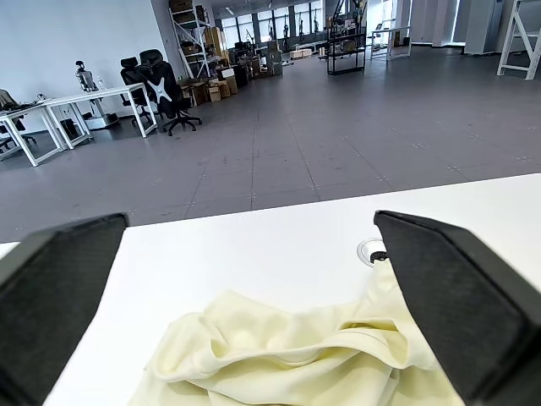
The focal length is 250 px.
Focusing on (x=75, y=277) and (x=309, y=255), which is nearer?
(x=75, y=277)

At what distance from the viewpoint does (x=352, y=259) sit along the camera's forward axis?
1.180 ft

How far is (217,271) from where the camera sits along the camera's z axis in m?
0.381

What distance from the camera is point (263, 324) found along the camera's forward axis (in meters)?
0.292

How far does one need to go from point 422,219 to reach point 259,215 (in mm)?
418

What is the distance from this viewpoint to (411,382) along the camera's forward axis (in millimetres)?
219

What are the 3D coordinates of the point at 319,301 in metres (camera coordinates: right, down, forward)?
(0.058, 0.105, 0.308)

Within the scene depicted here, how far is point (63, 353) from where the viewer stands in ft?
0.205

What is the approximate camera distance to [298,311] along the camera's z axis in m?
0.299

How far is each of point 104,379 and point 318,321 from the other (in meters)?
0.233

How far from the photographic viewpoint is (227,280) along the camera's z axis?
0.364 metres

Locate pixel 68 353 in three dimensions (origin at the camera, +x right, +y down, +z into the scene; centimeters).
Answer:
(-5.1, 3.5, 6.4)

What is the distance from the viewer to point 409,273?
7.9 centimetres

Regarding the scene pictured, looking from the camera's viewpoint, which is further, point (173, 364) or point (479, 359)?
point (173, 364)

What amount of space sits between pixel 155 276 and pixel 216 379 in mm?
206

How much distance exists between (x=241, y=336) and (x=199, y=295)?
0.093 meters

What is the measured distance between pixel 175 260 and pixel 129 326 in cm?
11.7

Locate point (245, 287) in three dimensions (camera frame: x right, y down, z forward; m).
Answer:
(-0.034, 0.100, 0.348)

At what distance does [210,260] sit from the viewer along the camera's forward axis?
405mm

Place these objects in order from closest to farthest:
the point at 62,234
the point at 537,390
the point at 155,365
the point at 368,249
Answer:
the point at 537,390, the point at 62,234, the point at 155,365, the point at 368,249

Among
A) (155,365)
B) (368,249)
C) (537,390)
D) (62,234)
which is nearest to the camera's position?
(537,390)

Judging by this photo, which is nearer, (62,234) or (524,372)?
(524,372)

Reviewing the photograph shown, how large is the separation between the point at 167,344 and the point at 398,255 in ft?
0.931
